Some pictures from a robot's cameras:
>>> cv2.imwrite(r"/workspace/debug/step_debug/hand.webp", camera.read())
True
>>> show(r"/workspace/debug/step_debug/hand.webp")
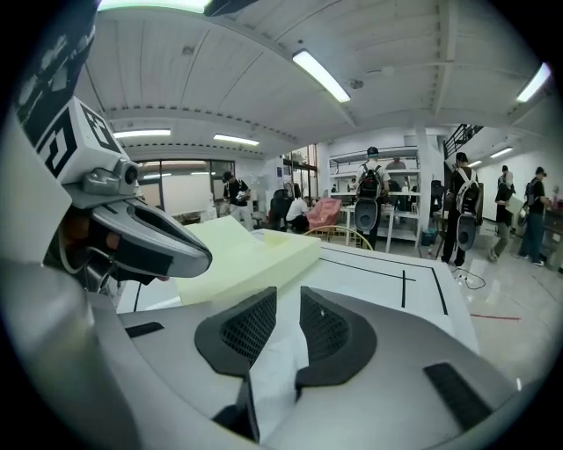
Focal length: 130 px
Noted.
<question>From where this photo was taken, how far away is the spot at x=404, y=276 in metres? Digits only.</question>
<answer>0.22</answer>
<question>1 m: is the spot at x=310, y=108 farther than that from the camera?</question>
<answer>yes</answer>
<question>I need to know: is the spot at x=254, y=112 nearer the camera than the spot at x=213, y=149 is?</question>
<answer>yes</answer>
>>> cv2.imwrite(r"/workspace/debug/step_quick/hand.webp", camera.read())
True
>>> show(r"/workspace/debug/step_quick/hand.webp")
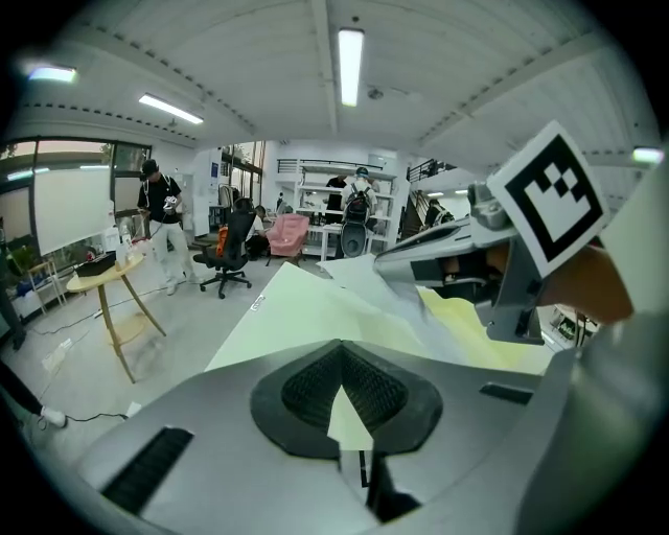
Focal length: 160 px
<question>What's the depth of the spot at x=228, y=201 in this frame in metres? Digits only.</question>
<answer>4.47</answer>
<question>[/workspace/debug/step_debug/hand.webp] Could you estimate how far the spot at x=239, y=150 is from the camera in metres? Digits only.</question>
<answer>4.32</answer>
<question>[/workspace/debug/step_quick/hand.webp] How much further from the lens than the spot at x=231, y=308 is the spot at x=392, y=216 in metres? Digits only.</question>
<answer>1.68</answer>
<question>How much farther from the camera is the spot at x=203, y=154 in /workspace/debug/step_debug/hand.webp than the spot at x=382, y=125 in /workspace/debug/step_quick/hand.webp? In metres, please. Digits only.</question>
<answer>1.22</answer>
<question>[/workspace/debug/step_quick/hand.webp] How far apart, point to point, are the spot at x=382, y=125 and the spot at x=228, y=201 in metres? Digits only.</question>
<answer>5.04</answer>
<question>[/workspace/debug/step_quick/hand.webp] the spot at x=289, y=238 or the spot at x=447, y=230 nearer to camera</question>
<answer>spot at x=447, y=230</answer>
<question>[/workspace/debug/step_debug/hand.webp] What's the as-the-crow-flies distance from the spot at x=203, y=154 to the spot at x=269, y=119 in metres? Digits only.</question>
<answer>2.59</answer>
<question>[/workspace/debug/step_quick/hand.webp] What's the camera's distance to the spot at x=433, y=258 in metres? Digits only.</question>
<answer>0.11</answer>
